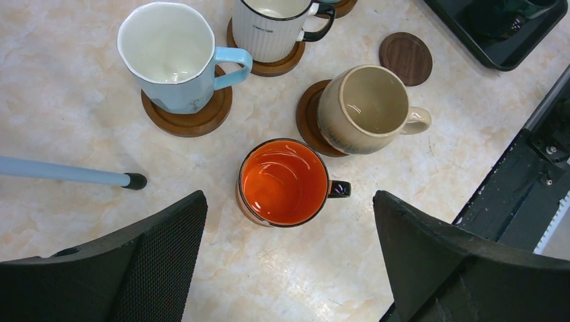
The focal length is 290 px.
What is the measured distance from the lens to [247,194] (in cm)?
35.2

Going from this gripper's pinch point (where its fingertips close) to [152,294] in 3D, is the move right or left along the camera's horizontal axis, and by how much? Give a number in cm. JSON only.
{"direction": "left", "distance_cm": 4.3}

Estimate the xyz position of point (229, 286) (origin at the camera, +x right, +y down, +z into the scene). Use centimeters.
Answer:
(-7.1, 14.7, 33.9)

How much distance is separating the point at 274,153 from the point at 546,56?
54.6cm

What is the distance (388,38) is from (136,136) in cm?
38.7

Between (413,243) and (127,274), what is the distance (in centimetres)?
9.1

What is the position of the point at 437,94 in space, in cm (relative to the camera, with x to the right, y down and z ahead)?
(23.1, -10.4, 45.2)

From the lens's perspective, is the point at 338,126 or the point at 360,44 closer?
the point at 338,126

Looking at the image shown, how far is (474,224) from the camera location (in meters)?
0.418

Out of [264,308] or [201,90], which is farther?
[264,308]

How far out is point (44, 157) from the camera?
1.070ft

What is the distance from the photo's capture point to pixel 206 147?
365 millimetres

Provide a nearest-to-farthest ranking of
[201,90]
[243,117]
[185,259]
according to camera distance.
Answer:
[185,259] < [201,90] < [243,117]

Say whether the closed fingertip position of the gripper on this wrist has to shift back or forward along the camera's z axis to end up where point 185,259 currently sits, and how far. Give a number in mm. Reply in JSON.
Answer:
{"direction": "back", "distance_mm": 32}

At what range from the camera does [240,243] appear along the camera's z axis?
0.351 m

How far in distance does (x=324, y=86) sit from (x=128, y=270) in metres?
0.366

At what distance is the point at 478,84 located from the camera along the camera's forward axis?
0.472 meters

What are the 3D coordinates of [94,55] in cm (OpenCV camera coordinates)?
(-24.4, -13.2, 35.9)

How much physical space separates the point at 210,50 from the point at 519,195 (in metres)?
0.485

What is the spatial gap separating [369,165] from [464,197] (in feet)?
0.512

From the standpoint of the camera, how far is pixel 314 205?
295mm

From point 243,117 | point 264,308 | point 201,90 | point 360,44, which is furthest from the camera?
point 360,44

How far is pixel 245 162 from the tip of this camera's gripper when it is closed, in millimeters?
130

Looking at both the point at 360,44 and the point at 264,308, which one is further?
the point at 360,44

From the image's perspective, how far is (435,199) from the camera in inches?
16.38

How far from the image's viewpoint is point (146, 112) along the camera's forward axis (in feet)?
1.146

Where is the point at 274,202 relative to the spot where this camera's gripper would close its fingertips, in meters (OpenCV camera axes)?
(-0.019, 0.032, 0.209)
